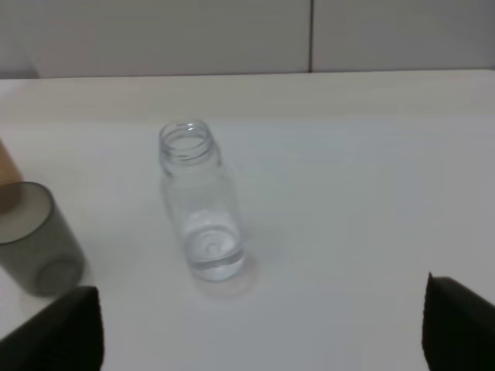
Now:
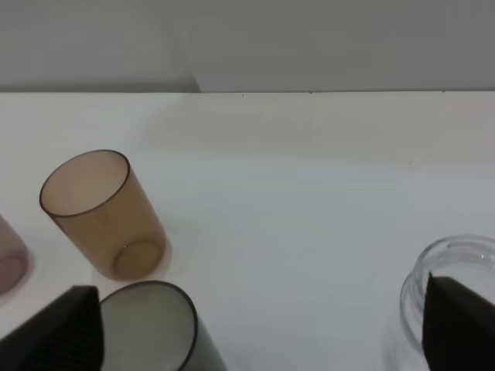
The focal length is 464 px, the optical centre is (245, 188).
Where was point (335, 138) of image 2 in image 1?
[127, 98]
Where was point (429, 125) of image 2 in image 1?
[191, 84]
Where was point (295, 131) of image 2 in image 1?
[97, 96]
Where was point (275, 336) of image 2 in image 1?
[91, 223]
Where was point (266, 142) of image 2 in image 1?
[74, 106]
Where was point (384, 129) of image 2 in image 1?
[161, 89]
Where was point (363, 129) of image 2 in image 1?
[147, 91]
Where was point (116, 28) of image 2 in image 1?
out of view
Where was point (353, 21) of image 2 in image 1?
[126, 12]
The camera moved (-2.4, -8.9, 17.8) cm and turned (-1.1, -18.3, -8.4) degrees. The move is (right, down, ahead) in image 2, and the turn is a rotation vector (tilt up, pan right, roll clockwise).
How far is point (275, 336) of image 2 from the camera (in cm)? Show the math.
Match in image 1: (91, 223)
Lens distortion: small
Corrected for the turn = (91, 223) rotated by (1.1, 18.3, 8.4) degrees = (241, 201)
Disparity in y = 201 - 336 = -135 px
Pixels from centre = 201 - 188 = 13 px
Depth = (focal length * move down - pixels from centre * move ahead) / disparity = (464 * (-8.9) - 13 * 17.8) / (-135) = (-4129.6 - 231.4) / (-135) = -4361 / (-135) = 32.3 cm
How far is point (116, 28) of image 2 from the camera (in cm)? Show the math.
Match in image 1: out of view, so can't triangulate
Depth by eye ~ 54.8 cm
